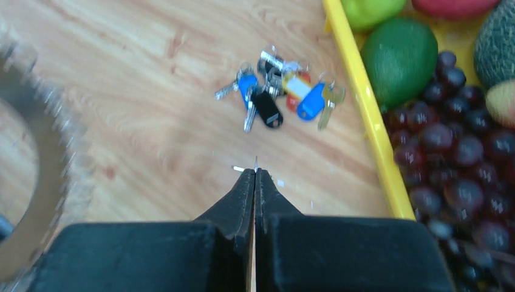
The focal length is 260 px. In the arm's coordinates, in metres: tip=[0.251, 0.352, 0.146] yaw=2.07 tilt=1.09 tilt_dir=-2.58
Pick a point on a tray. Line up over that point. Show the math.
Tray: pixel (457, 33)
Spot straight below the gripper: (265, 186)
Gap right in the image ≈ 0.205 m
Gap up in the image ≈ 0.156 m
Image right, in the arm's axes = (cos(yaw), sin(yaw)) = (cos(2.07), sin(2.07)) = (-0.479, 0.878)
Image up, in the arm's axes = (-sin(yaw), cos(yaw)) = (-0.878, -0.479)
Move = gap right × image right + gap up × image up = 0.205 × (-0.479, 0.878) + 0.156 × (-0.878, -0.479) = (-0.235, 0.105) m
Target = tip + move = (0.251, 0.352) + (-0.235, 0.105) = (0.016, 0.457) m
Distance to move = √((-0.235)² + 0.105²) = 0.257 m
Lined up before the move (within 0.02 m)? 0.257 ≥ 0.02, so no
